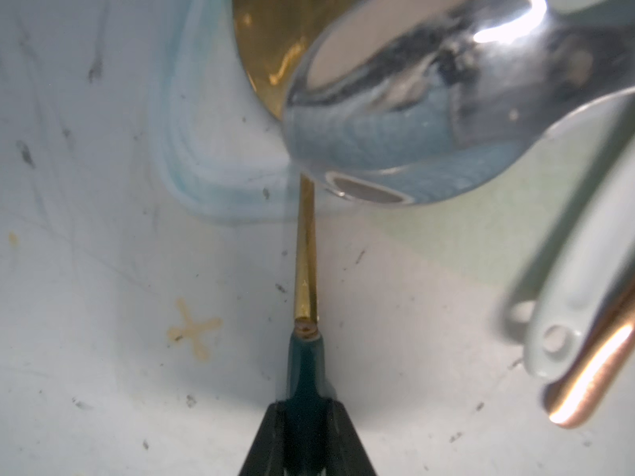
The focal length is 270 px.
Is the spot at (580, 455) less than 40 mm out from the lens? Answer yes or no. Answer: No.
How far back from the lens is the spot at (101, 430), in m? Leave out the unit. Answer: 0.114
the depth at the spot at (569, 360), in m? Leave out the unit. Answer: 0.077
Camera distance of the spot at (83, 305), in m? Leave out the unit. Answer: 0.101
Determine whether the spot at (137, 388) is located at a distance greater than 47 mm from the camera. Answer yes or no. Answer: Yes.
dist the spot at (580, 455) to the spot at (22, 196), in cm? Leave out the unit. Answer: 20.6
